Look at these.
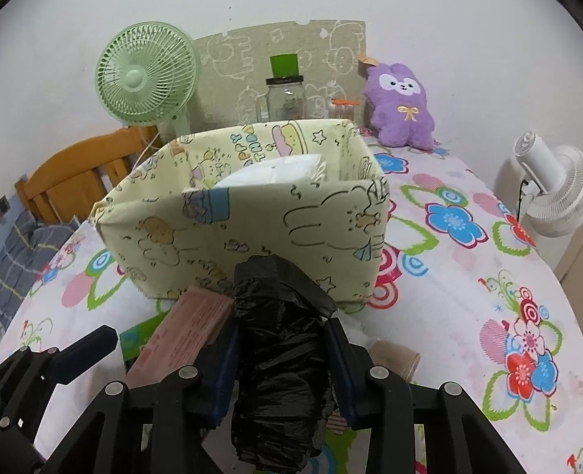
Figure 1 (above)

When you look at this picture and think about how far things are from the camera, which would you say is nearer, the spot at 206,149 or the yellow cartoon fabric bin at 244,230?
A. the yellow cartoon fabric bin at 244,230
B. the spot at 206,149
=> A. the yellow cartoon fabric bin at 244,230
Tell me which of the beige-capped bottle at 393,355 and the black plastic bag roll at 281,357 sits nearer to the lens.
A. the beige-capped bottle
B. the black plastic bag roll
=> B. the black plastic bag roll
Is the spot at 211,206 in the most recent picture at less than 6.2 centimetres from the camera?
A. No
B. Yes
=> A. No
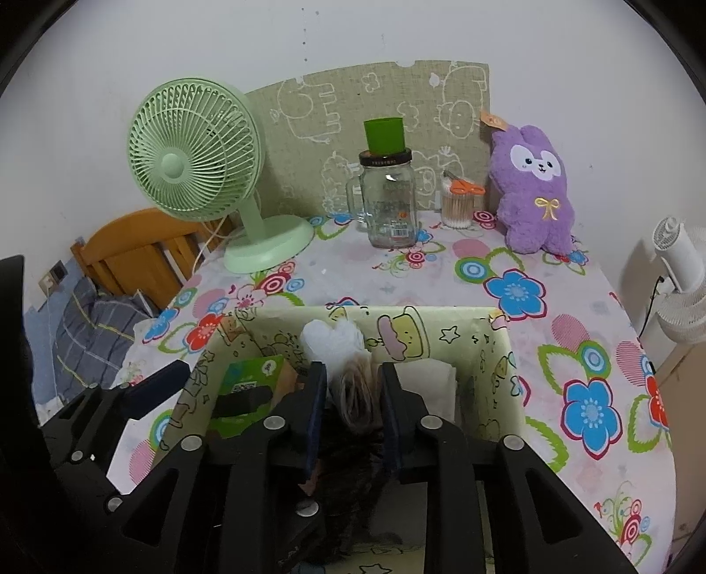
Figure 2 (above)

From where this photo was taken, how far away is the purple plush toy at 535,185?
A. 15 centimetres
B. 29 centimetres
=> B. 29 centimetres
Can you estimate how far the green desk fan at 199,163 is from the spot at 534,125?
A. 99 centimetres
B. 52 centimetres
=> B. 52 centimetres
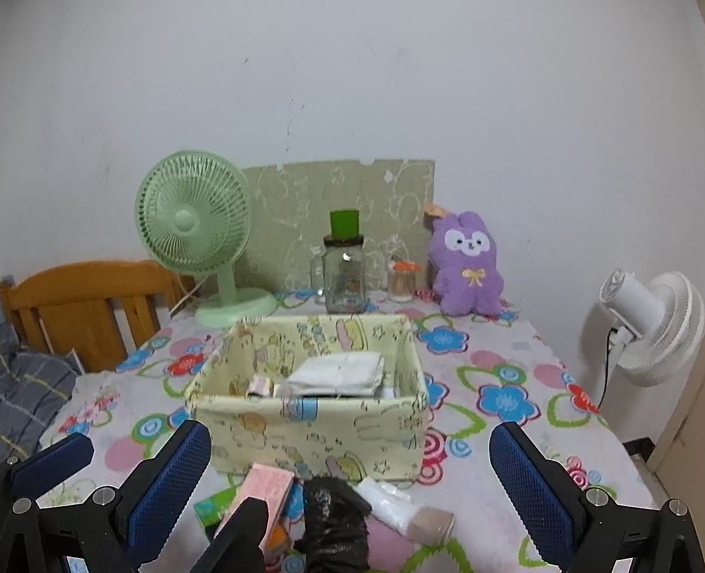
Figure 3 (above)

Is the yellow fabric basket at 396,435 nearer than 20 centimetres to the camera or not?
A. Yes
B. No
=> B. No
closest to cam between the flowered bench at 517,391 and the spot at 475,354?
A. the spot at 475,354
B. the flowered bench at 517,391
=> B. the flowered bench at 517,391
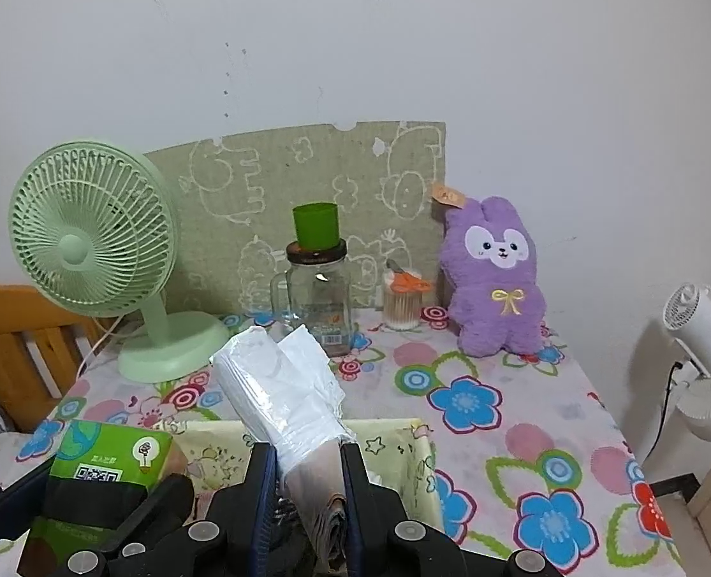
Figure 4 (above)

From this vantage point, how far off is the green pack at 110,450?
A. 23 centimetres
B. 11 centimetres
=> B. 11 centimetres
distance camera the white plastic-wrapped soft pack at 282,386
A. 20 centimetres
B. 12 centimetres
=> B. 12 centimetres
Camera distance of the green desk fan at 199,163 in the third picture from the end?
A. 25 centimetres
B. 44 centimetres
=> A. 25 centimetres
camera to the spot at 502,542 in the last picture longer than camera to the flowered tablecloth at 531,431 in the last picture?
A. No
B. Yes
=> A. No
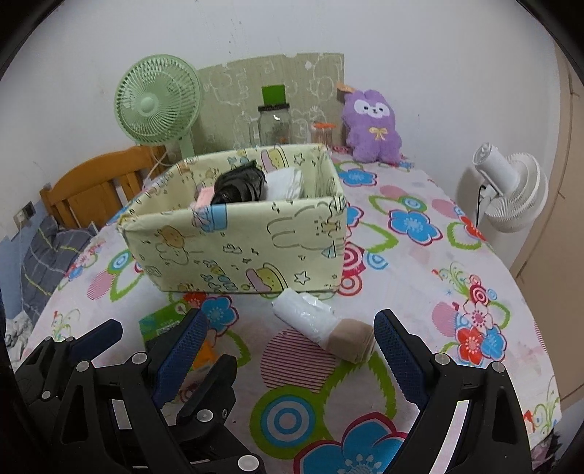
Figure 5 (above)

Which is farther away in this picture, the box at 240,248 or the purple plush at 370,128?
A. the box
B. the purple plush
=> B. the purple plush
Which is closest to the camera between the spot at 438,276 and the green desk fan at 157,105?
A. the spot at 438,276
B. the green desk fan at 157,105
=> A. the spot at 438,276
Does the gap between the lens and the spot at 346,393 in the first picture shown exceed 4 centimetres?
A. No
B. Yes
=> B. Yes
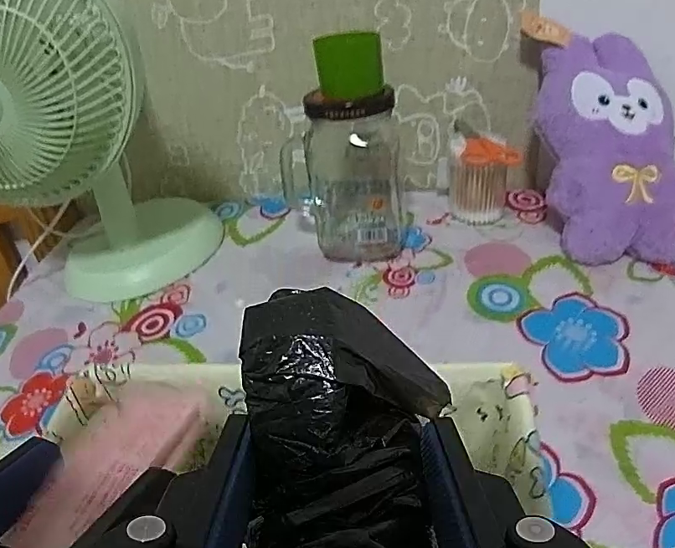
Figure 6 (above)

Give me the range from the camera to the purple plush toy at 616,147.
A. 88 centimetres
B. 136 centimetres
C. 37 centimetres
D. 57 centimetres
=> C. 37 centimetres
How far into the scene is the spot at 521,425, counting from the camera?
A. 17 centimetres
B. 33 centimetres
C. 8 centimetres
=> A. 17 centimetres
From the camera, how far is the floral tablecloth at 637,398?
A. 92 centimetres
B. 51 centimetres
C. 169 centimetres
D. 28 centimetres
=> D. 28 centimetres
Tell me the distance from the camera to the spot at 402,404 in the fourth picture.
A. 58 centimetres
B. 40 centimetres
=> B. 40 centimetres
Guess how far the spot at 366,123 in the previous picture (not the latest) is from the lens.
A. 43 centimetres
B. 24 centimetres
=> A. 43 centimetres
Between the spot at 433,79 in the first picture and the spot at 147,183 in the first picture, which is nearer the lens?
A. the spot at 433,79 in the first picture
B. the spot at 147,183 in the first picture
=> B. the spot at 147,183 in the first picture
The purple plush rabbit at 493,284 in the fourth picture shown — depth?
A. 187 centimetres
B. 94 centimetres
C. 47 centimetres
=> C. 47 centimetres
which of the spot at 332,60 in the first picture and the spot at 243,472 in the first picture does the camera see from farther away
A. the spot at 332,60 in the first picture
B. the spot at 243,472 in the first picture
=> A. the spot at 332,60 in the first picture
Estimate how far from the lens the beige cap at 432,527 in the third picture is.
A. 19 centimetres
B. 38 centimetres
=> A. 19 centimetres
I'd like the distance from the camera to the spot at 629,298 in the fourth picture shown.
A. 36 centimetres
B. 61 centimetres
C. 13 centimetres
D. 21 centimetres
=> B. 61 centimetres
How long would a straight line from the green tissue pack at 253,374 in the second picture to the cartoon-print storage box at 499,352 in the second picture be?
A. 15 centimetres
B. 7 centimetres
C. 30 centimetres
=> A. 15 centimetres
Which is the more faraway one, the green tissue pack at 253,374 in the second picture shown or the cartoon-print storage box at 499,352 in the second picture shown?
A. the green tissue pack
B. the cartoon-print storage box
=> A. the green tissue pack
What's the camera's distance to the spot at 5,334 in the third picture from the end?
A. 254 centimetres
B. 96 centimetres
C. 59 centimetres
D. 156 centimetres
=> C. 59 centimetres
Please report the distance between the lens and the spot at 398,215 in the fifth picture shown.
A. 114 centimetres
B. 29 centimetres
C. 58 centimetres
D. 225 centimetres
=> B. 29 centimetres
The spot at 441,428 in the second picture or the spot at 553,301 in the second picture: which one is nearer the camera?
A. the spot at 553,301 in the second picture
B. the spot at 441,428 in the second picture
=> B. the spot at 441,428 in the second picture
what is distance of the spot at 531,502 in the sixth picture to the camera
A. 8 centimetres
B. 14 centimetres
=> B. 14 centimetres
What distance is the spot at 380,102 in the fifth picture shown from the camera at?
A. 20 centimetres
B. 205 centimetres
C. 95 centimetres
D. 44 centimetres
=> D. 44 centimetres
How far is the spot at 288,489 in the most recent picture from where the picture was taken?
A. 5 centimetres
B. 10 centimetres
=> B. 10 centimetres
